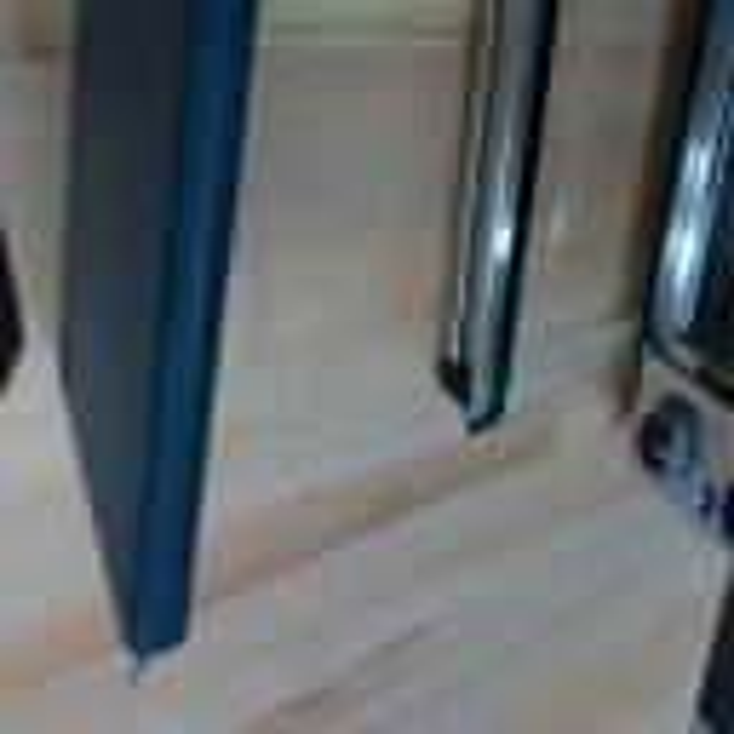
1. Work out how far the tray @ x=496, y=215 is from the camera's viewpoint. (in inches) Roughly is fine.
16 inches
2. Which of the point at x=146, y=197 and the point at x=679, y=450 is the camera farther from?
the point at x=679, y=450
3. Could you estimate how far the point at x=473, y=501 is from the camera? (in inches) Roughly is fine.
20 inches
